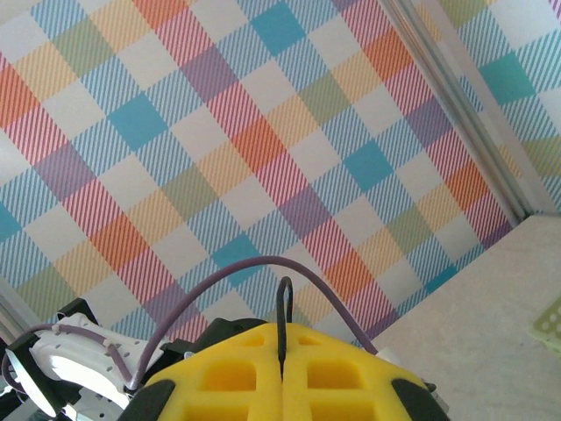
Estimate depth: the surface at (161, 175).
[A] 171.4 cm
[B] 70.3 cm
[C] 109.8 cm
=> [B] 70.3 cm
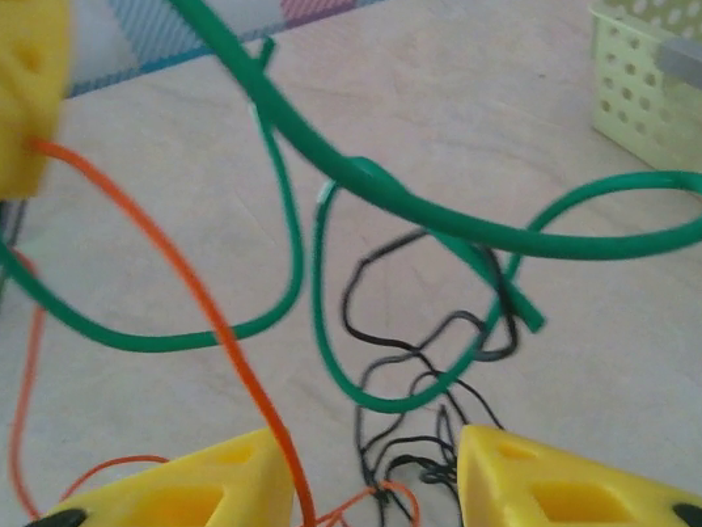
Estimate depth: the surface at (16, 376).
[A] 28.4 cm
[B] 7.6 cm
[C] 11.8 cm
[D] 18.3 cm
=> [A] 28.4 cm
